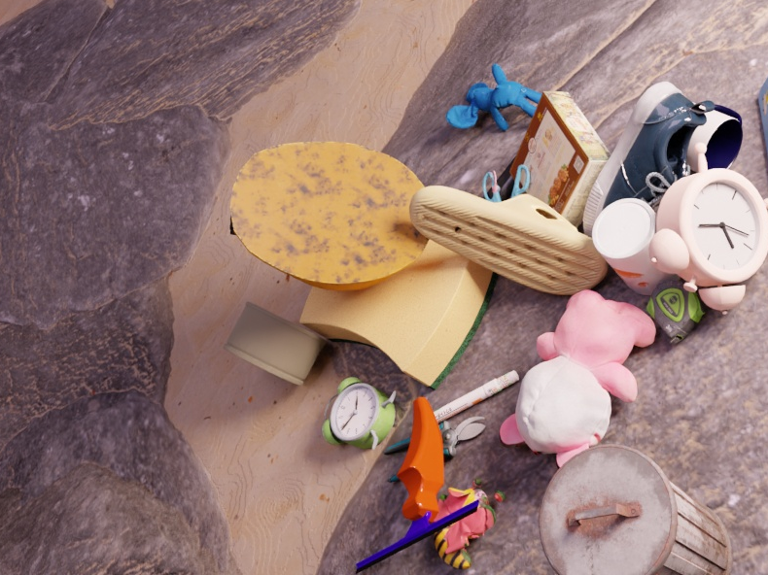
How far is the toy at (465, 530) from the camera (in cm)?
105.0
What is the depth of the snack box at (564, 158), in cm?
118.3
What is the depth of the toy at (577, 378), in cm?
104.4
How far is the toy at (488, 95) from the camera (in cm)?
133.5
